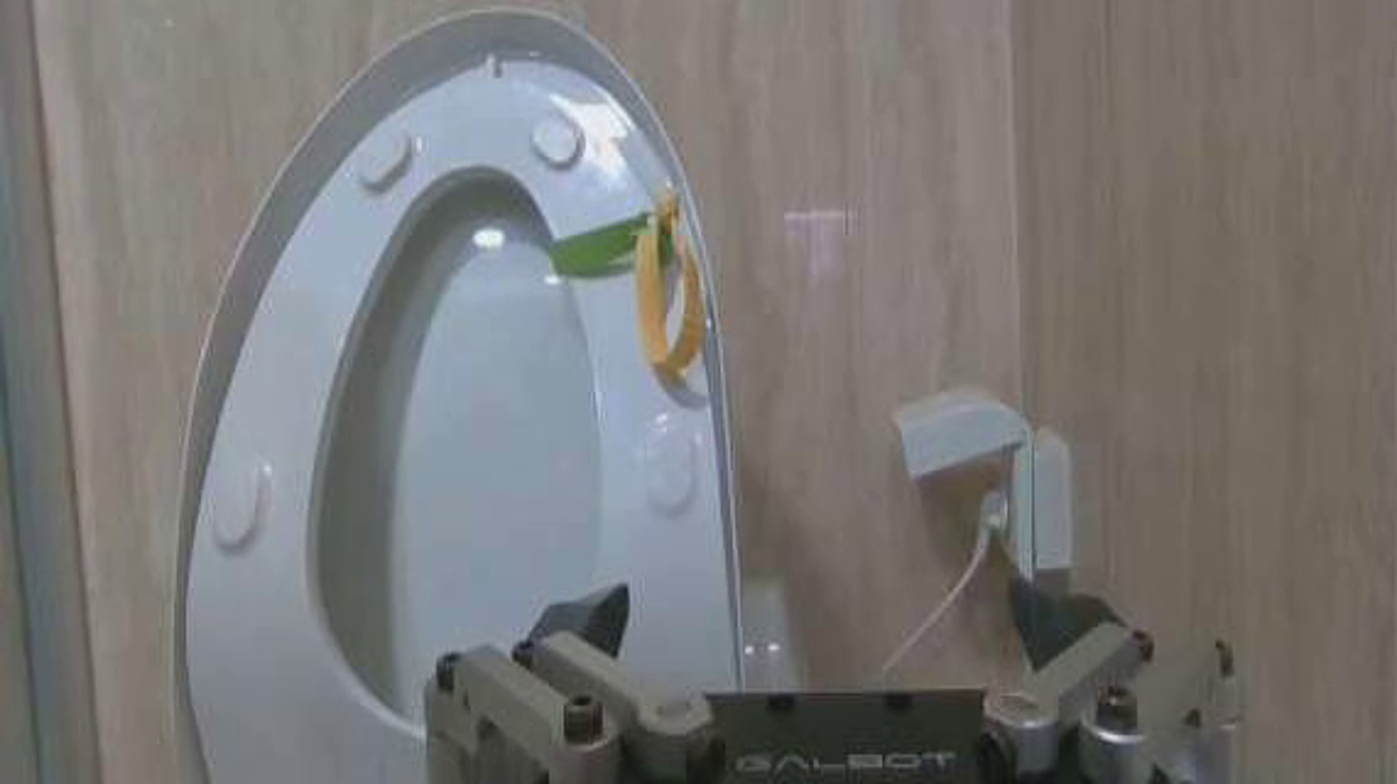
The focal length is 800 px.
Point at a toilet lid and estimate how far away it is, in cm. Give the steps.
Pixel: (437, 444)
Edge pixels: (187, 442), (723, 416)
Size in pixels = √((723 − 187)² + (442 − 416)²) = 537 px
Real size ≈ 36.2 cm
Depth = focal length × real size / size in pixels = 800 × 36.2 / 537 = 53.9 cm
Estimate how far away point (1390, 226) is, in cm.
33.2
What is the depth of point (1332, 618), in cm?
37.3
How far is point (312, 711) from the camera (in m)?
0.516
